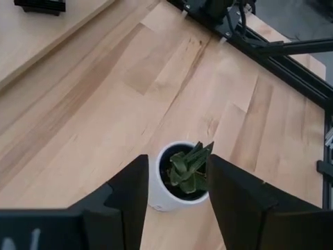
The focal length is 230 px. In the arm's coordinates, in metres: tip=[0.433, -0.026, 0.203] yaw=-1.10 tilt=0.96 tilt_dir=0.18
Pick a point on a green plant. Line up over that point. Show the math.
Green plant: pixel (182, 176)
Going straight down, the gripper lands at: (104, 226)
Offset right in the image ≈ 0.064 m
Offset up in the image ≈ 0.044 m
Image right, in the arm's axes = (cos(yaw), sin(yaw)) = (cos(-1.10), sin(-1.10)) = (0.454, -0.891)
Image up, in the arm's axes = (-sin(yaw), cos(yaw)) = (0.891, 0.454)
Move = offset right · image right + offset up · image up = 0.064 · (0.454, -0.891) + 0.044 · (0.891, 0.454) = (0.068, -0.037) m
New position = tip + move = (0.433, -0.026) + (0.068, -0.037) = (0.501, -0.063) m
Length of the move = √(0.068² + (-0.037)²) = 0.077 m
Lined up before moving (within 0.02 m)? 0.077 ≥ 0.02, so no
